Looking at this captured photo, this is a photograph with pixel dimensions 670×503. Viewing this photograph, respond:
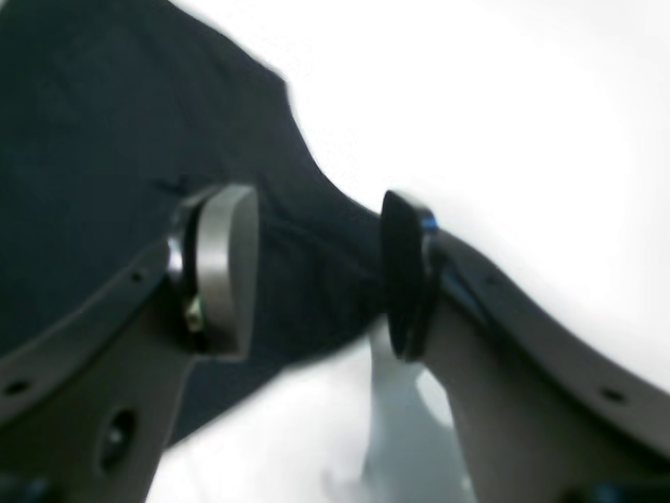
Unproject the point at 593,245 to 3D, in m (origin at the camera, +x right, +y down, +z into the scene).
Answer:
(0.127, -0.003, 0.201)

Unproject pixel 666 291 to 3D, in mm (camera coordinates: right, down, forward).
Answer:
(154, 19, 191)

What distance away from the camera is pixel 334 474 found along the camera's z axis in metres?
0.211

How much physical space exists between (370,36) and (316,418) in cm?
23.2

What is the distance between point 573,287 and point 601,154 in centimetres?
7.0

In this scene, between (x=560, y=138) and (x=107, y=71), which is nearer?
(x=560, y=138)

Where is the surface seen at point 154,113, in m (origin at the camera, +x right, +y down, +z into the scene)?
(-0.133, -0.101, 0.283)

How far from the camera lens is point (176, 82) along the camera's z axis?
0.283 metres

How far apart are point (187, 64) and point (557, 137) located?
24.8 centimetres

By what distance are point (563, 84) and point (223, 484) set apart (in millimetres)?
291

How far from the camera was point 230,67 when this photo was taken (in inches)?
10.74

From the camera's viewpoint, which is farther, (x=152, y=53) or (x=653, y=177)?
(x=152, y=53)

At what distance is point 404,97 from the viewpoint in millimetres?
238

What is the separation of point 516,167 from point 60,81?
1.154ft

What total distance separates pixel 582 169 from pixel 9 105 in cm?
43.4

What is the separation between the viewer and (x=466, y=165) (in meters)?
0.223

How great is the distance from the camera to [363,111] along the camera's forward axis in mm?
242

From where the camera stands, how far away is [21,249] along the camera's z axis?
293mm

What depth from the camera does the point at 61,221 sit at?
0.288 meters

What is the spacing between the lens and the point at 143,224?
0.269 metres

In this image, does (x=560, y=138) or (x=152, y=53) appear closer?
(x=560, y=138)
